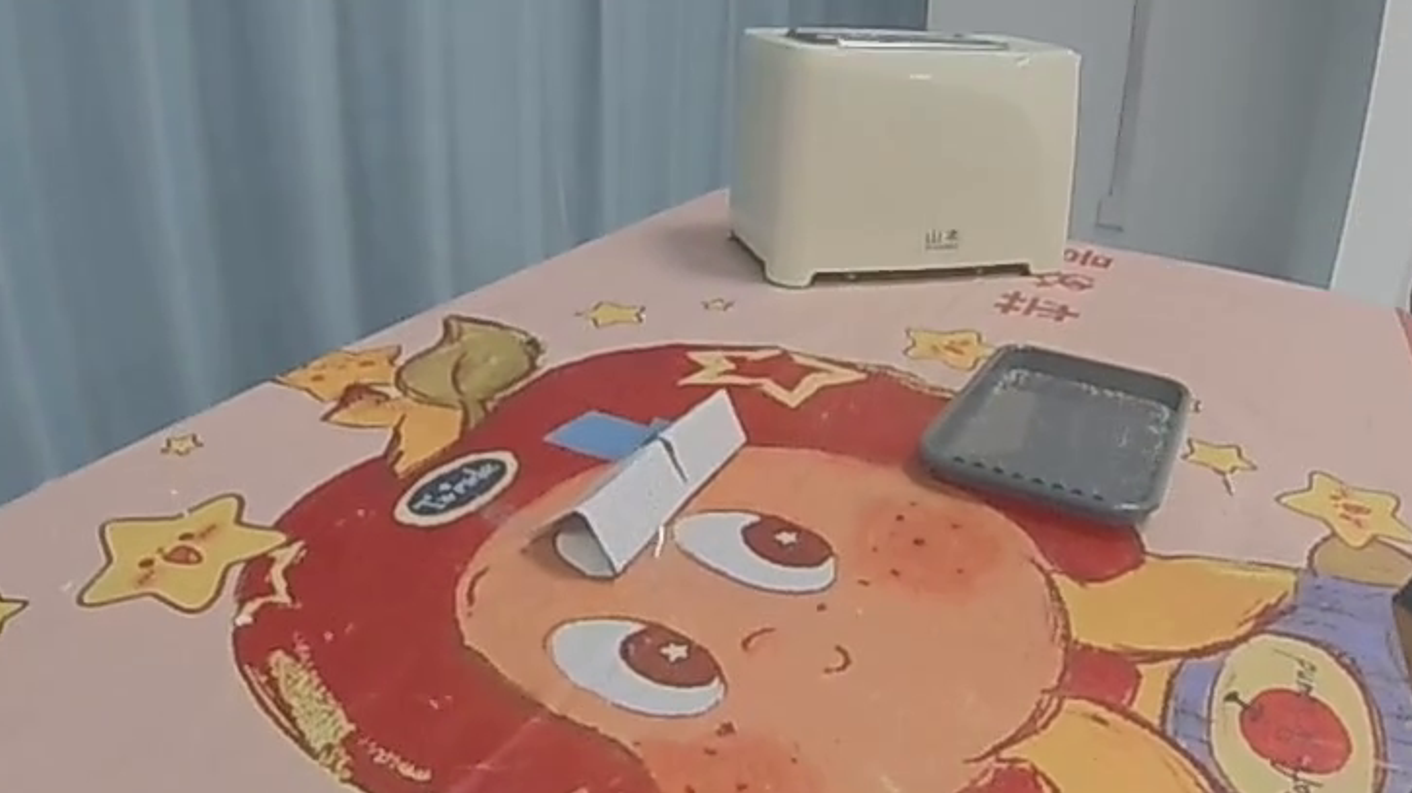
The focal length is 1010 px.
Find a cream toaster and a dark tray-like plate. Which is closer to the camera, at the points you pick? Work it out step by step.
Cream toaster: at (911, 154), depth ≈ 63.7 cm
Dark tray-like plate: at (1059, 428), depth ≈ 47.0 cm
Comparison: 47.0 < 63.7
Closer to the camera: dark tray-like plate
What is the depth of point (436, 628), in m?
0.330
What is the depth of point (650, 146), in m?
1.707
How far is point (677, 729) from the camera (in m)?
0.291
